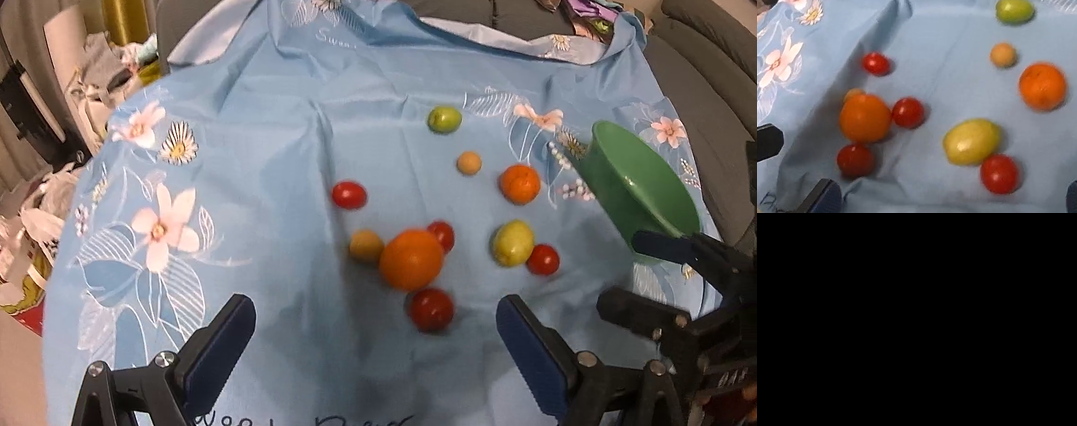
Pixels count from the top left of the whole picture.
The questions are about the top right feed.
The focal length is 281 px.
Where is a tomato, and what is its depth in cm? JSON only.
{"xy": [999, 173], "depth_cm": 18.6}
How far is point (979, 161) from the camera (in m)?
0.203
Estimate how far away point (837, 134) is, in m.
0.251
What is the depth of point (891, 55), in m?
0.318
